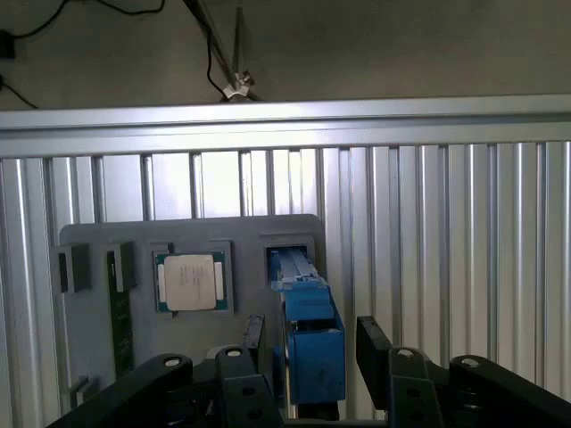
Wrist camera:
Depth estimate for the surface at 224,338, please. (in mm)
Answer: 280 millimeters
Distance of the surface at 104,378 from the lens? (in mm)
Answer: 278 millimeters
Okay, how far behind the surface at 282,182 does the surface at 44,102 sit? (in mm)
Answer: 809 millimeters
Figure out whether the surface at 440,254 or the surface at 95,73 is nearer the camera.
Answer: The surface at 440,254
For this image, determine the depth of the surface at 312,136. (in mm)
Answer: 280 millimeters
